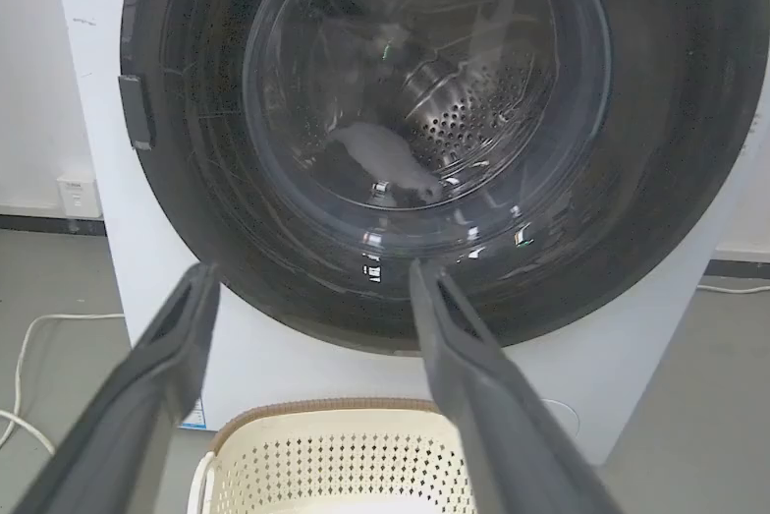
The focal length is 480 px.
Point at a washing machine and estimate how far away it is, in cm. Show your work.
Position in the image: (462, 86)
Opposite edges: (98, 183), (744, 183)
Size in the image = 744 − 98 = 646 px
True size ≈ 60.7 cm
Depth = focal length × true size / size in the image = 480 × 60.7 / 646 = 45.1 cm
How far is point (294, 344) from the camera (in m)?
0.564
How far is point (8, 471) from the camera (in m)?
0.636
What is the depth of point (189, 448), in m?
0.669
